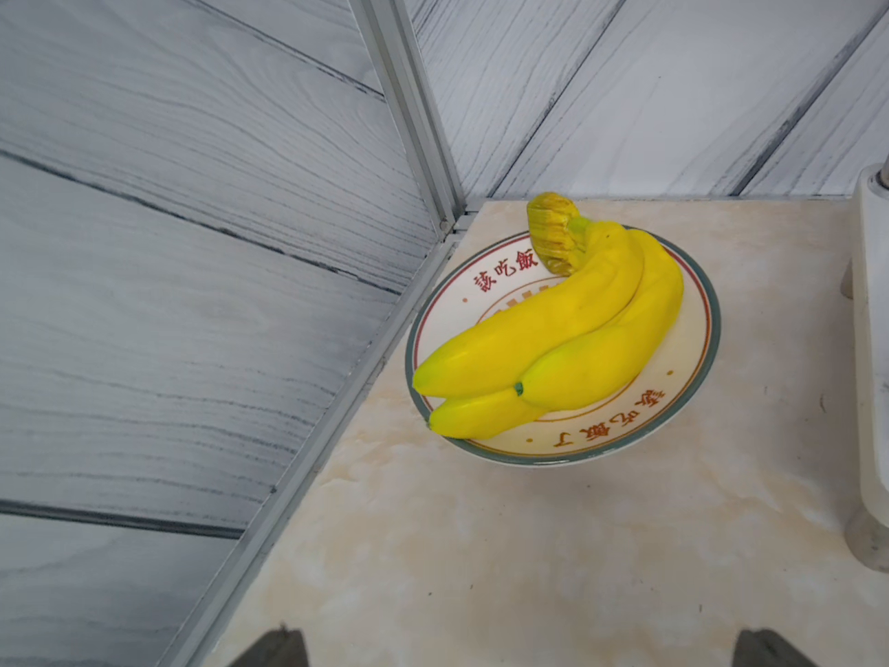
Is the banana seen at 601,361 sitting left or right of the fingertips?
Right
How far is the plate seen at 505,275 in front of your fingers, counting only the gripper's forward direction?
28.5 cm
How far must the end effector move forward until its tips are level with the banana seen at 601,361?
14.3 cm
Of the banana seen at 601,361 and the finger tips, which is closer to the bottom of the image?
The finger tips
